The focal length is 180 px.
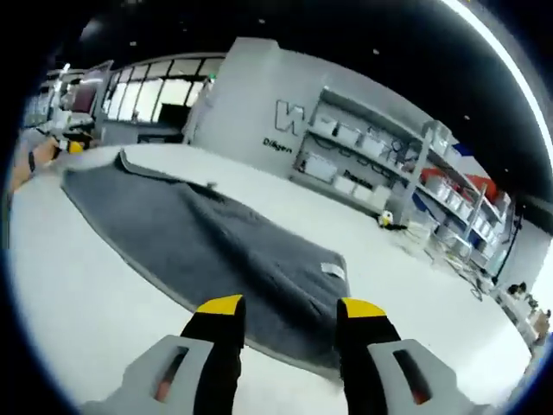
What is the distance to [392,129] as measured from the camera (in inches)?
80.73

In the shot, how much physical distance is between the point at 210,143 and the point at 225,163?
2.095 m

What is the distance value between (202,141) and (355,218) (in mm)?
2683

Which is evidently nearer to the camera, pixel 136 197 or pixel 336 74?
pixel 136 197

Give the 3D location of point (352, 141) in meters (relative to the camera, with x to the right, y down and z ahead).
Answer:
(0.796, -0.935, 2.048)

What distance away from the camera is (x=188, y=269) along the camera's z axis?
206mm

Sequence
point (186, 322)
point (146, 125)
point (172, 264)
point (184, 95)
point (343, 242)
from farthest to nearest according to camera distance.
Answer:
point (184, 95)
point (146, 125)
point (343, 242)
point (172, 264)
point (186, 322)

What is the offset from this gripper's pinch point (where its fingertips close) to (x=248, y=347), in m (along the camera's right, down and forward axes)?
(-0.051, 0.077, 0.021)

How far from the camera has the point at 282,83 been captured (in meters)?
2.256

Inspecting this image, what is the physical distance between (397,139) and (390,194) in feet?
3.139

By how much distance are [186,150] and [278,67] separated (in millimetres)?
2325

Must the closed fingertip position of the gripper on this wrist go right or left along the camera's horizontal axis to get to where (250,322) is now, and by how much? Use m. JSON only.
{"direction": "left", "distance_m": 0.053}

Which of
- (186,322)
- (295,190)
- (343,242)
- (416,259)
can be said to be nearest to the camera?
(186,322)

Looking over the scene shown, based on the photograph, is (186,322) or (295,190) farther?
(295,190)

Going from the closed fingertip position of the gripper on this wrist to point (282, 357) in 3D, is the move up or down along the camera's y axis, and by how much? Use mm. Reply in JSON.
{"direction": "down", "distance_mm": 90}

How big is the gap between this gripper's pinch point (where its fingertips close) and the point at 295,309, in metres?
0.101

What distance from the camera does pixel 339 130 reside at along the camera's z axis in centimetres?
202.2

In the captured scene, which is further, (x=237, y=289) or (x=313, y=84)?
(x=313, y=84)

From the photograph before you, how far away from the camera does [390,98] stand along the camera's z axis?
2.099m

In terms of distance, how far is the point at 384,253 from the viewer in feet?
1.810

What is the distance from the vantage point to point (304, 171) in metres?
2.308

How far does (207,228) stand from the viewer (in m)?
0.293

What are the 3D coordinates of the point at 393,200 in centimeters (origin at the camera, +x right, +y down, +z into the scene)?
(149.5, -23.4, 229.1)

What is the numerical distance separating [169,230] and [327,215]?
0.572 meters

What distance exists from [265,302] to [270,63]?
3.108 meters

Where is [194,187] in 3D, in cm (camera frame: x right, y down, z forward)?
(-22.9, -7.3, 40.8)

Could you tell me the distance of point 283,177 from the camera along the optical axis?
275.0 cm
